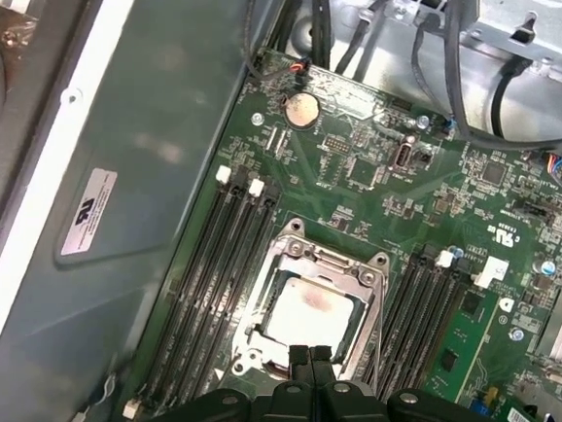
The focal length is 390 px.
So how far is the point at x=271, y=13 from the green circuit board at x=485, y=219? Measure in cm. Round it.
That's roughly 18 centimeters.

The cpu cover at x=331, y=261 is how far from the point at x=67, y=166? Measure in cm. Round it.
The distance is about 16 centimeters.

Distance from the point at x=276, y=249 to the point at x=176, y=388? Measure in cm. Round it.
Roughly 11 centimeters.

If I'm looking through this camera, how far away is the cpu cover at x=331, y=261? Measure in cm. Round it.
Maybe 23 centimeters.

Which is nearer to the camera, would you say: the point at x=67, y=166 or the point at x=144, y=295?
The point at x=67, y=166.

